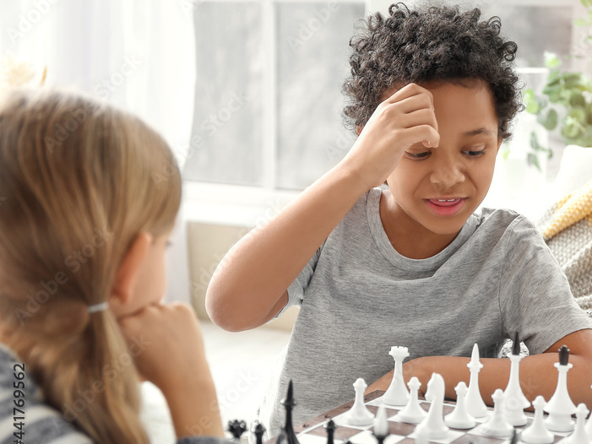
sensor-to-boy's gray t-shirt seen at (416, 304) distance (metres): 1.69
